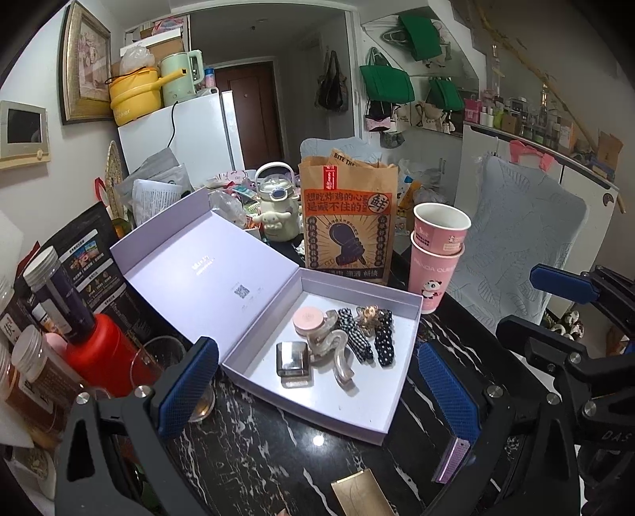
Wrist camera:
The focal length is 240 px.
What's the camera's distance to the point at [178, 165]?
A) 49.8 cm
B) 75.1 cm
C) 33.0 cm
A) 49.8 cm
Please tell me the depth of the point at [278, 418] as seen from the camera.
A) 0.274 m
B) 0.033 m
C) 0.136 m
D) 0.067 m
A) 0.274 m
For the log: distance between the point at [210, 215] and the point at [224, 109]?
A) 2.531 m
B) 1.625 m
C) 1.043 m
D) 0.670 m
D) 0.670 m
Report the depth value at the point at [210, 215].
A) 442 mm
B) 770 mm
A) 442 mm
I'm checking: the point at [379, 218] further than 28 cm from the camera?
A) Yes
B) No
A) Yes
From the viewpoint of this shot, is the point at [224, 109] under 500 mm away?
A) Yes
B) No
B) No
